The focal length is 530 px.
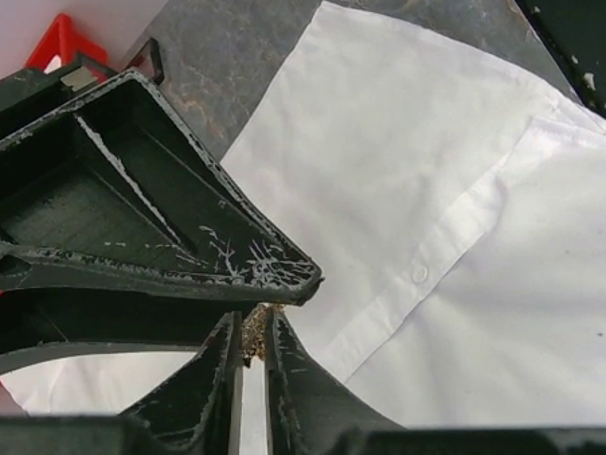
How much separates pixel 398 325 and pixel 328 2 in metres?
0.27

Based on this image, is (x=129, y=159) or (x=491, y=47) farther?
(x=491, y=47)

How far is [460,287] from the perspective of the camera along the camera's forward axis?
32.0 centimetres

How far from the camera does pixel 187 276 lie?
0.466ft

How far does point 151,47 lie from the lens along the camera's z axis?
2.129ft

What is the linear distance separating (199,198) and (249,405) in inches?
11.45

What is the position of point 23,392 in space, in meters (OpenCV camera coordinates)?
(-0.312, 0.183, 0.552)

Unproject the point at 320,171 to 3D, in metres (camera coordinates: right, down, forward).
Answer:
(0.013, -0.044, 0.423)

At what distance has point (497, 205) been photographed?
31.5 cm

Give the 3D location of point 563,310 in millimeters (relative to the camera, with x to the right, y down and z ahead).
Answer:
(136, 44, 285)

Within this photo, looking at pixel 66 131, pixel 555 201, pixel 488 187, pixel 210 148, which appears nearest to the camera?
pixel 66 131

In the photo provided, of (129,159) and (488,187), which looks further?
(488,187)

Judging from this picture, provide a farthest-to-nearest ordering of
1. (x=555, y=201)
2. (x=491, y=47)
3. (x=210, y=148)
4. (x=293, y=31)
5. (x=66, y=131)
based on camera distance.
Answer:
1. (x=210, y=148)
2. (x=293, y=31)
3. (x=491, y=47)
4. (x=555, y=201)
5. (x=66, y=131)

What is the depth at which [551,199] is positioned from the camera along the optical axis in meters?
0.29

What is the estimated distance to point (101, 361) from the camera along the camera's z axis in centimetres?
51.8

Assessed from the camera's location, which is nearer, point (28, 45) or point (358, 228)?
point (358, 228)

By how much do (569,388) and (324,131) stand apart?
253 mm

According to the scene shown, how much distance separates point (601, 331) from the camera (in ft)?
0.90

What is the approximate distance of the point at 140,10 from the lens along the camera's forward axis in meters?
0.72

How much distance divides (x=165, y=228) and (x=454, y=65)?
0.928ft

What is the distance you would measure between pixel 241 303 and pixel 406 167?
0.24 meters

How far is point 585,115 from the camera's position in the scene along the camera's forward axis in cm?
30.2

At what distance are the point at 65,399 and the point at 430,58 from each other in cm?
46.5
